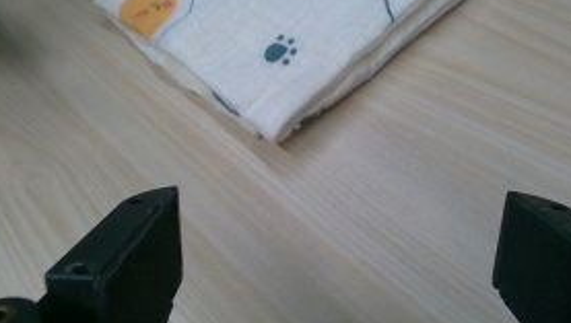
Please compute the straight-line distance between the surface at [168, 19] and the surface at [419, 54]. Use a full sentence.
As the crow flies, the surface at [168, 19] to the surface at [419, 54] is 119mm.
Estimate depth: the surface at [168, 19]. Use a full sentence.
The surface at [168, 19] has a depth from the camera of 220mm.
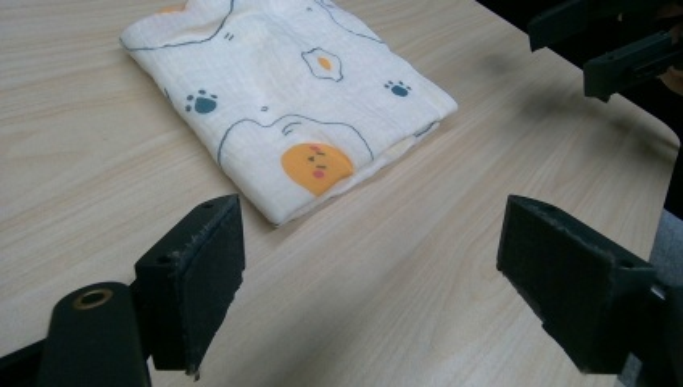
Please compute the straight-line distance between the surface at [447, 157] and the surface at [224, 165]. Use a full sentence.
As the crow flies, the surface at [447, 157] to the surface at [224, 165] is 134mm.
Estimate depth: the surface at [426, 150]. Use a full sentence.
The surface at [426, 150] has a depth from the camera of 217mm.
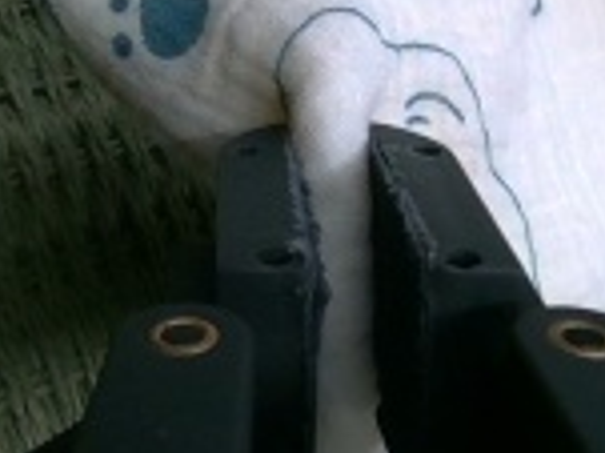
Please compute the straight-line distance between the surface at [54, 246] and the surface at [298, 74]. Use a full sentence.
As the crow flies, the surface at [54, 246] to the surface at [298, 74] is 135mm.
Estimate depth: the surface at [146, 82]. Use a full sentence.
The surface at [146, 82] has a depth from the camera of 112mm.
